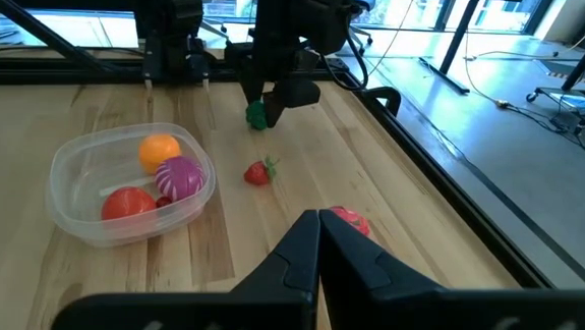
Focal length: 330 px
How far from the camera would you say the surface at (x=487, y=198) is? 209.4 cm
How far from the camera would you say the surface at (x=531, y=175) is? 235.8 cm
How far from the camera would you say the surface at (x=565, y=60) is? 455.1 cm
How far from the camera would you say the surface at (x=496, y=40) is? 488.9 cm
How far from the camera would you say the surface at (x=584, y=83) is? 356.0 cm
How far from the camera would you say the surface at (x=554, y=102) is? 336.1 cm
